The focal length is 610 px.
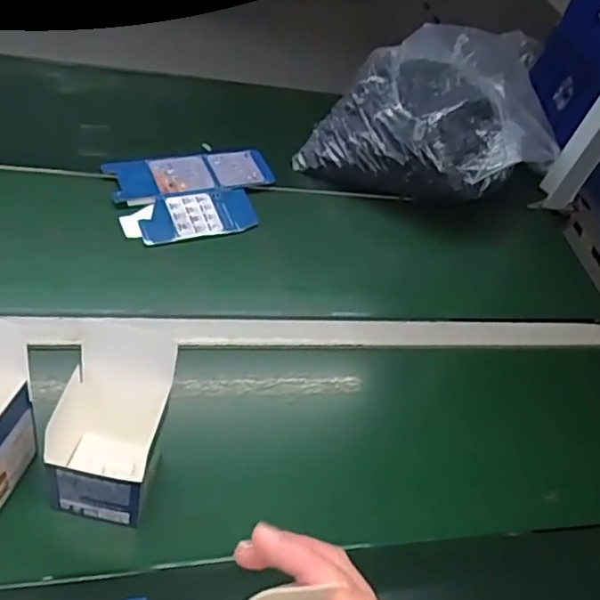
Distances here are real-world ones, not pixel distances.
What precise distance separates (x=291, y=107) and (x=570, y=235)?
1.406 metres

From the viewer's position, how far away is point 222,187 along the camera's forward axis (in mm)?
865

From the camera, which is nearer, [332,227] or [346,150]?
[346,150]

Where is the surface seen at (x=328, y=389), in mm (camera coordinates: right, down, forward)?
(34, 104, 714)

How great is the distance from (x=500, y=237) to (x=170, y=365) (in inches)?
27.91

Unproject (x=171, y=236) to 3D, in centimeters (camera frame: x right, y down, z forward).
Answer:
(-16.7, -8.2, 79.6)

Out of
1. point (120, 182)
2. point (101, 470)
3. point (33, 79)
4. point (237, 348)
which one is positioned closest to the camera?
point (101, 470)

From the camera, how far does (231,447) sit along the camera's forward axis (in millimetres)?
680

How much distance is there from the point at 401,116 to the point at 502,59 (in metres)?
0.226

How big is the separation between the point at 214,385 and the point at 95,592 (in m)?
0.235

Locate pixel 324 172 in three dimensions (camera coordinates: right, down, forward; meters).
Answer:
(0.037, -0.192, 0.926)

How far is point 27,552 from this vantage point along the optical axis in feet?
1.813

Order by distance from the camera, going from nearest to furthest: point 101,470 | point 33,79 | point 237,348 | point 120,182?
1. point 101,470
2. point 237,348
3. point 120,182
4. point 33,79

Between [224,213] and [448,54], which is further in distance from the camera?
[448,54]

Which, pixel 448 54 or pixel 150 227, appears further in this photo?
pixel 448 54

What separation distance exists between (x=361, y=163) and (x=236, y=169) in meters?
0.183

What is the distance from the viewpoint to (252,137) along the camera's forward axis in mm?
974

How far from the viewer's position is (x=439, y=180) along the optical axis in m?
0.887

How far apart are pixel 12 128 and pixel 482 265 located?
0.809 metres

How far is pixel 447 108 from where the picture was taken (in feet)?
2.868

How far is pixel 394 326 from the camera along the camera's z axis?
2.683 feet

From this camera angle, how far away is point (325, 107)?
961 millimetres

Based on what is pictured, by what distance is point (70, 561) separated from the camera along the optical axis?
0.562m
